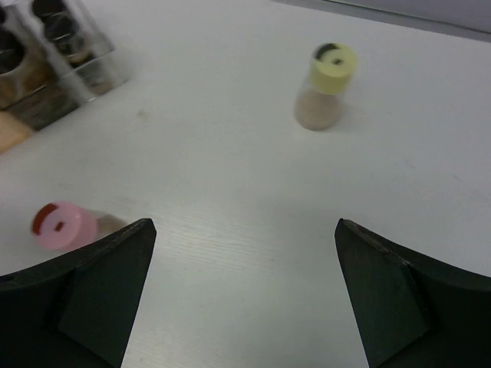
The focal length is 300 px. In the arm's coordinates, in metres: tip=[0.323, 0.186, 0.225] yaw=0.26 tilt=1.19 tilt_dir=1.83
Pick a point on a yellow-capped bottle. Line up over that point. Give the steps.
Yellow-capped bottle: at (333, 64)
Going straight down, the gripper lands at: (248, 262)
Gap right in the image ≈ 0.096 m
Gap up in the image ≈ 0.199 m
Image right, in the arm's axes = (cos(yaw), sin(yaw)) = (cos(0.26), sin(0.26)) = (0.966, 0.257)
Image up, in the arm's axes = (-sin(yaw), cos(yaw)) = (-0.257, 0.966)
Move = gap right × image right + gap up × image up = 0.096 × (0.966, 0.257) + 0.199 × (-0.257, 0.966) = (0.042, 0.217) m
Target = tip + move = (0.323, 0.186) + (0.042, 0.217) = (0.365, 0.403) m
Length of the move = √(0.042² + 0.217²) = 0.221 m
Lined up to begin with (within 0.02 m)? 0.221 ≥ 0.02, so no
